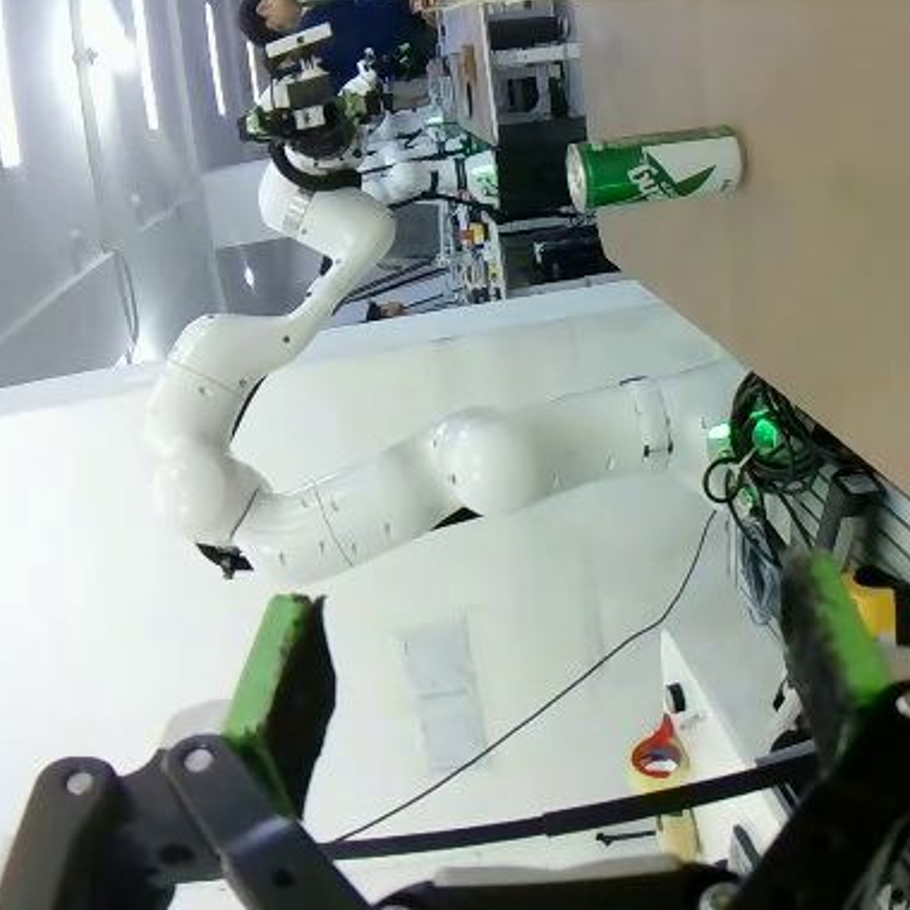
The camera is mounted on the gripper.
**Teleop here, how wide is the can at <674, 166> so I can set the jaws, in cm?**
Roughly 5.0cm.

